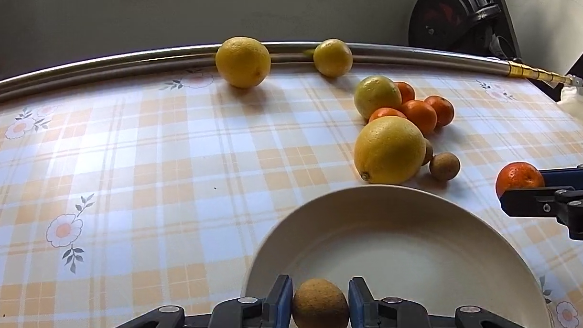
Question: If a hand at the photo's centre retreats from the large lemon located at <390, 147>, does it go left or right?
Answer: left

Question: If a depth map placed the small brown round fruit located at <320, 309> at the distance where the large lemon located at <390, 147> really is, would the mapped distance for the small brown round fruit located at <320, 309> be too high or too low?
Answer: too high

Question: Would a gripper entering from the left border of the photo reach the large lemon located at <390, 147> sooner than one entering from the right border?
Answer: no

